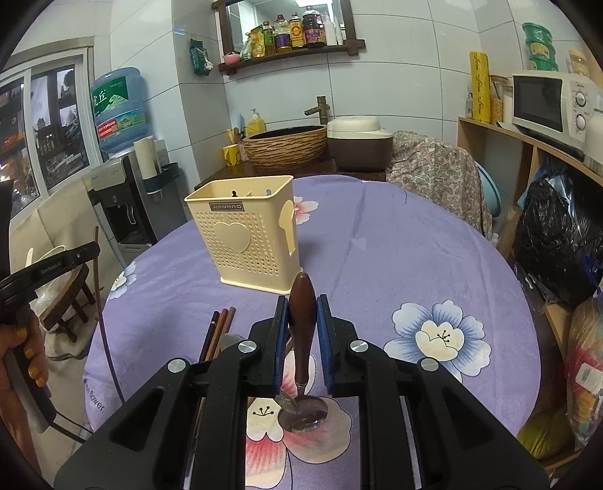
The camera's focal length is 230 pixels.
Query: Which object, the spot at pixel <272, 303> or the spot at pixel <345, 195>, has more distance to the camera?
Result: the spot at pixel <345, 195>
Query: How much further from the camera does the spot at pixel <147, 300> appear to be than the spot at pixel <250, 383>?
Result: approximately 28.2 centimetres
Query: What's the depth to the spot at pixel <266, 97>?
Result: approximately 105.8 centimetres
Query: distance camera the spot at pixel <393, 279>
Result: approximately 32.3 centimetres
